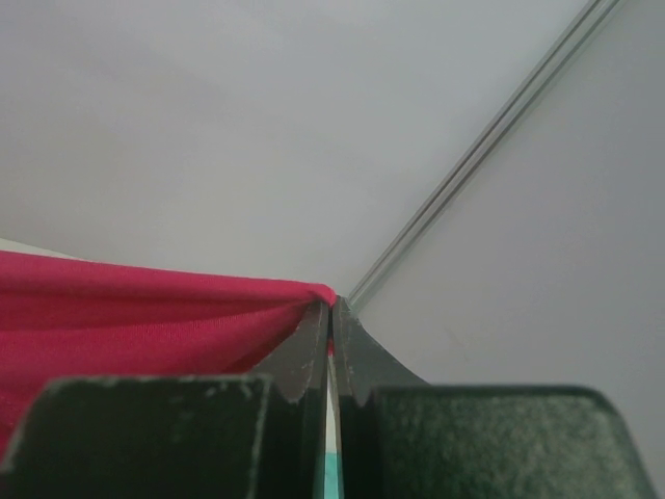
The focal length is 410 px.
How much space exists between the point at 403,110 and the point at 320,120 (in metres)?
0.139

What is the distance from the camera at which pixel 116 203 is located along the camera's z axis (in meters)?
0.670

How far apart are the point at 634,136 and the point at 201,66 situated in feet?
1.903

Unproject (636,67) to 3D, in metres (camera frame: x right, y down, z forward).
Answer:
(0.406, -0.251, 0.539)

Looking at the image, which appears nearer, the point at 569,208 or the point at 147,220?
the point at 569,208

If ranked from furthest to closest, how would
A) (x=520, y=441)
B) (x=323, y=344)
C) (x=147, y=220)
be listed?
(x=147, y=220) > (x=323, y=344) > (x=520, y=441)

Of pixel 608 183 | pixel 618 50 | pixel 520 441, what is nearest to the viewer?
pixel 520 441

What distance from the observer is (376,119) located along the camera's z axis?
66.5cm

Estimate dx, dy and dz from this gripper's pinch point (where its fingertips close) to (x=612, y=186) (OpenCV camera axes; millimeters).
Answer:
(358, -104, 363)

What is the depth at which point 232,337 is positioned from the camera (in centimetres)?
14.7

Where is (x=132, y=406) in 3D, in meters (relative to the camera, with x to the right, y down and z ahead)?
(-0.016, 0.012, 0.032)

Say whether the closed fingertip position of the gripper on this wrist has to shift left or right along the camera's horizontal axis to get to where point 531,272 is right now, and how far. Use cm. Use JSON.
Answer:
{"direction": "right", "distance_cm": 28.2}

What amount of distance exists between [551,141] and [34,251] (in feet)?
2.847

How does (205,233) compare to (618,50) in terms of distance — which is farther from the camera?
(205,233)

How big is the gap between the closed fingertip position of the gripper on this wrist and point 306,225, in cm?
63.5

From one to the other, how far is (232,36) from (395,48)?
235mm

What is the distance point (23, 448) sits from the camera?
1.19 inches

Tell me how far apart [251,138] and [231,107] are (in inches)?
2.27

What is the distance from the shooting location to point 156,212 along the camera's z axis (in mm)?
696

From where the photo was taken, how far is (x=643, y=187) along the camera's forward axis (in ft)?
1.576

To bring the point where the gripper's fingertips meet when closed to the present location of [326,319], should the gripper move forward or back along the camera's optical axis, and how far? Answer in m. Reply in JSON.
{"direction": "back", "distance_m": 0.033}

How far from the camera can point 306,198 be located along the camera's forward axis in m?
0.738

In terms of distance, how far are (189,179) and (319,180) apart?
219 millimetres

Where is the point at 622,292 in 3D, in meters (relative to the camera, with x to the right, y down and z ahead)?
(0.333, 0.044, 0.462)

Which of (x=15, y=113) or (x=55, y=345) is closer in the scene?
(x=55, y=345)

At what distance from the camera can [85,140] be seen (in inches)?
23.43

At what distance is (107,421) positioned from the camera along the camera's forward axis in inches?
1.23
